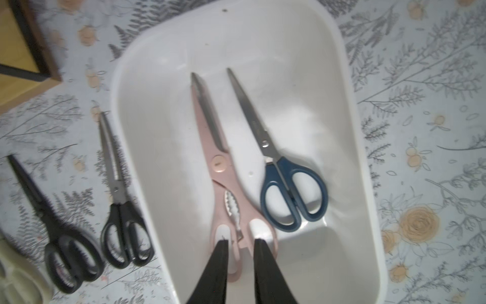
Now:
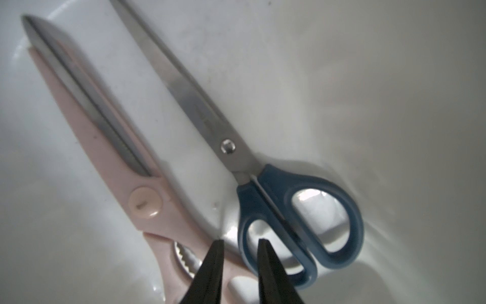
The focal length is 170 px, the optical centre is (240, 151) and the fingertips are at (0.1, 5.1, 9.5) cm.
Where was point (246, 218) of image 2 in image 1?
[267, 183]
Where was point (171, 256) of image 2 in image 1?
[223, 198]
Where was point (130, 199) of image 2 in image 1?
[213, 160]
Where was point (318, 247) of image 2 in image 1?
[303, 205]
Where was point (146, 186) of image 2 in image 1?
[221, 155]
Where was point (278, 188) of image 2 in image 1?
[287, 168]
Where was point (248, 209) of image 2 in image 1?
[270, 177]
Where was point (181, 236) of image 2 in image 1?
[232, 187]
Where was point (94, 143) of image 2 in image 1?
[204, 129]
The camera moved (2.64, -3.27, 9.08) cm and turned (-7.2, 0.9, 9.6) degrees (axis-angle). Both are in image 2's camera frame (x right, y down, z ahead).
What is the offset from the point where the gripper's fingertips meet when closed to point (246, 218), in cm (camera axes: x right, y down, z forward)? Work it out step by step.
Same point in image 1: (267, 183)
Lens distortion: small
Without the rotation = (267, 183) rotated by (7.2, -0.9, -9.6) degrees = (267, 157)
Parallax in y = 157 − 218 = -61 px
Pixels from centre = 157 − 151 = 6 px
Depth = (focal length × move down − pixels from centre × move ahead) / parallax = (170 × (-3.27) − 6 × 9.08) / (-61) = (-555.9 − 54.48) / (-61) = -610.38 / (-61) = 10.0 cm
Right of the camera ≈ 0.4 cm
Down from the camera ≈ 3.7 cm
From the fingertips = (right, down, depth) − fingertips = (0.4, 3.7, 10.0) − (0.1, 5.1, 9.5) = (0.3, -1.4, 0.5) cm
Between the fingers? maybe
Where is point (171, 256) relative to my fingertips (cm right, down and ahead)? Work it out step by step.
Same point in image 1: (223, 198)
Lens distortion: small
Without the rotation = (223, 198) rotated by (7.2, -0.9, -9.6) degrees = (227, 178)
Parallax in y = 178 − 256 = -78 px
Pixels from centre = 178 − 151 = 27 px
Depth = (focal length × move down − pixels from centre × move ahead) / parallax = (170 × (-3.27) − 27 × 9.08) / (-78) = (-555.9 − 245.16) / (-78) = -801.06 / (-78) = 10.3 cm
Right of the camera ≈ -4.2 cm
Down from the camera ≈ 5.9 cm
From the fingertips = (right, down, depth) − fingertips = (-4.2, 5.9, 10.3) − (0.1, 5.1, 9.5) = (-4.3, 0.8, 0.8) cm
Between the fingers? maybe
